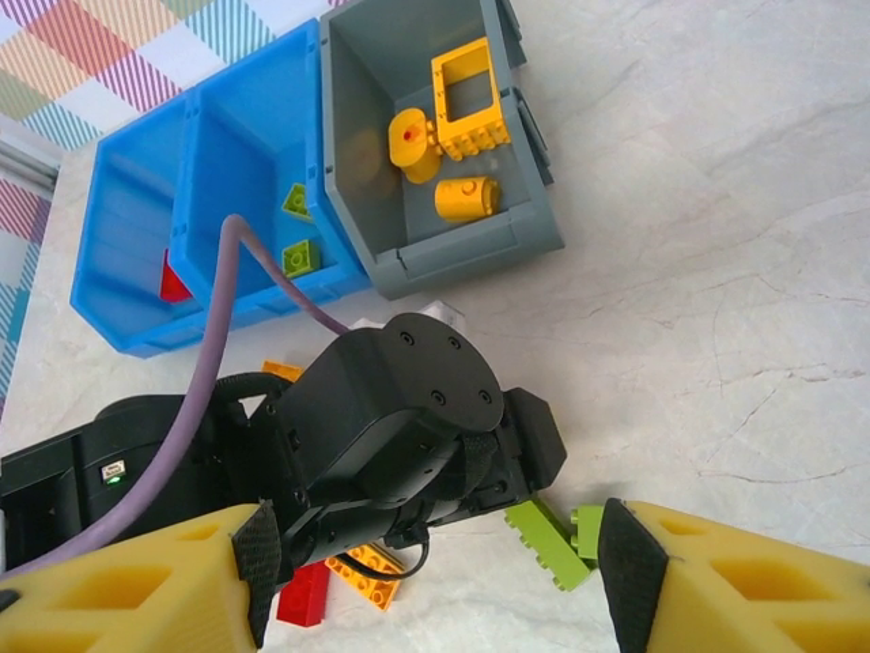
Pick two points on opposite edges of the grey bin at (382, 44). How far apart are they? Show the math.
Actual size ~ 15.7 cm
Edges: (325, 160), (531, 114)
Apparent size = sqrt((531 - 325)**2 + (160 - 114)**2) = 211 px
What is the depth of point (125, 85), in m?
0.751
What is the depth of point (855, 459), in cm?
30.7
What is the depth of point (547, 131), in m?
0.467
